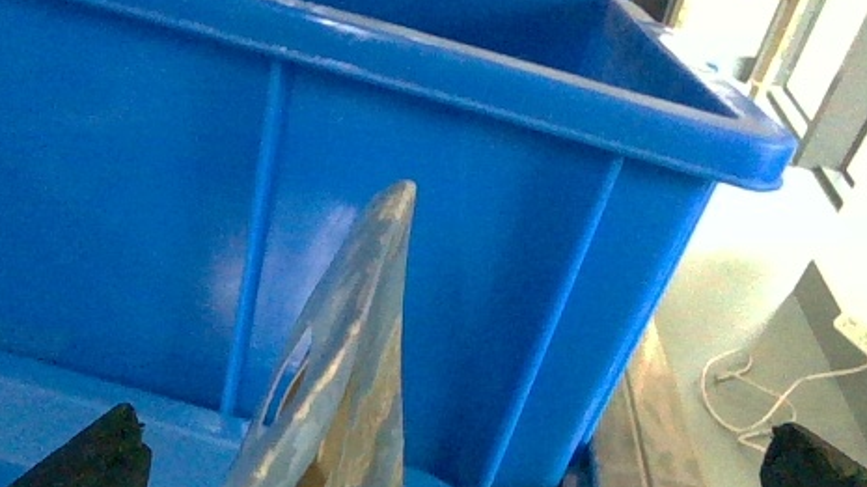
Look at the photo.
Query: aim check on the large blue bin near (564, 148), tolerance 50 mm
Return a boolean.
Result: true
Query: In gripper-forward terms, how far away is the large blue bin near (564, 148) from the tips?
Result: The fingertips would draw even with the large blue bin near (564, 148) after a forward move of 12.7 cm.
